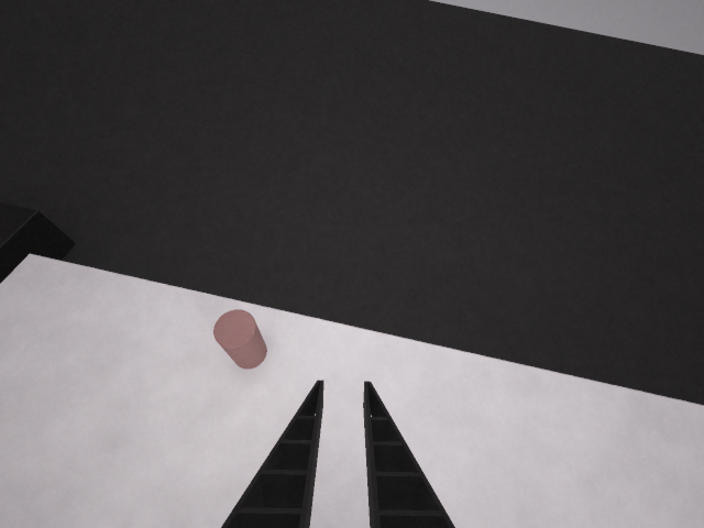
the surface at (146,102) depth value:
1.85 m.
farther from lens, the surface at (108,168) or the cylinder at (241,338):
The surface at (108,168).
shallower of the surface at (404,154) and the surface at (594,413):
The surface at (594,413).
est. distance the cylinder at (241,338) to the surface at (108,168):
1.78 m.
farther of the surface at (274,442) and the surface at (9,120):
The surface at (9,120).
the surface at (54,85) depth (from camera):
1.86 m.
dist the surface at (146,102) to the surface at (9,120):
0.68 m.
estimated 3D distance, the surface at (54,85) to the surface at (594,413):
2.88 m.
